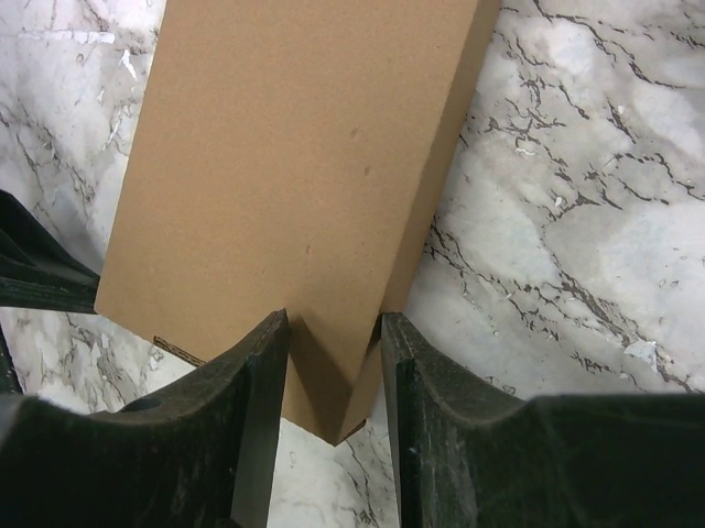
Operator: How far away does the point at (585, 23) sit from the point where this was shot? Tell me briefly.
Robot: Looks like 147 mm.
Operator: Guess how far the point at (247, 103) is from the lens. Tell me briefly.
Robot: I'd say 160 mm.
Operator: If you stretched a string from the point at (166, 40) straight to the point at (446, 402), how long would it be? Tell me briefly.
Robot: The distance is about 181 mm.
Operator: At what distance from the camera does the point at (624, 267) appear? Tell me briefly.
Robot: That's 143 mm.
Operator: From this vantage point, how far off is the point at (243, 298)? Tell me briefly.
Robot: Around 161 mm.
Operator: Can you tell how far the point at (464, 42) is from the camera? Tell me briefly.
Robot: It's 131 mm away.
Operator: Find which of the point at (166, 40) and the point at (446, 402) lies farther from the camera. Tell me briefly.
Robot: The point at (166, 40), it's more distant.
